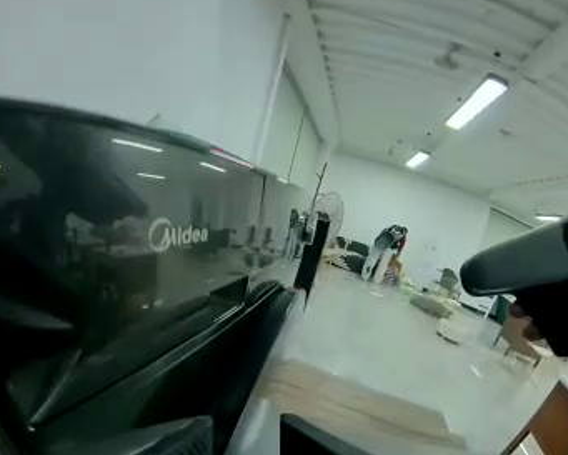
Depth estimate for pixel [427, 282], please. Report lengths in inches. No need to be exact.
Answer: Approximately 211in.
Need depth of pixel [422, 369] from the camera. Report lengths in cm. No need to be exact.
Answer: Estimated at 202cm.
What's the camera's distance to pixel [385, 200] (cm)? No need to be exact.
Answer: Close to 554cm.
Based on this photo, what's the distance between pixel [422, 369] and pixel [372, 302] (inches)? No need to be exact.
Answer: That's roughly 66in.
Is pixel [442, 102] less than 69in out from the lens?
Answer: No
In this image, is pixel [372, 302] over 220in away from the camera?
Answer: No
